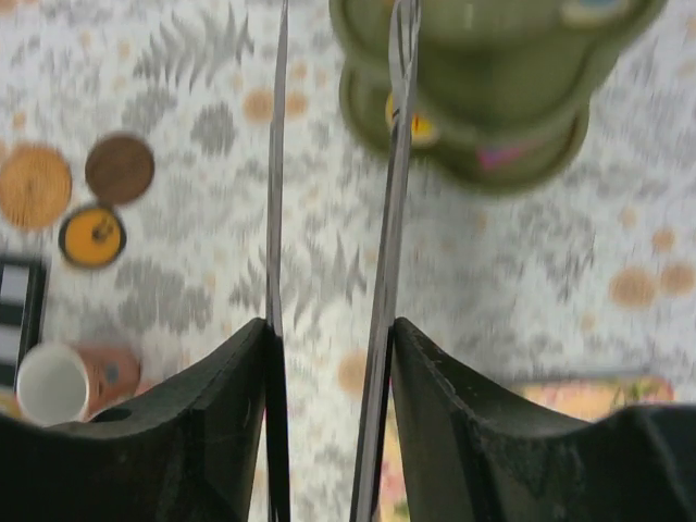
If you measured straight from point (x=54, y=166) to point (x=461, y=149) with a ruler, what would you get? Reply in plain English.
The straight-line distance between point (x=54, y=166) and point (x=461, y=149) is 48.2 cm.

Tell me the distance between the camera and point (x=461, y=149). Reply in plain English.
Point (x=461, y=149) has a depth from the camera of 48.1 cm.

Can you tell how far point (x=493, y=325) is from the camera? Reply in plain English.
The photo places point (x=493, y=325) at a depth of 47.6 cm.

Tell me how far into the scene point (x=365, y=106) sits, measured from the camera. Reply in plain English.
From the viewpoint of this photo, point (x=365, y=106) is 49.7 cm away.

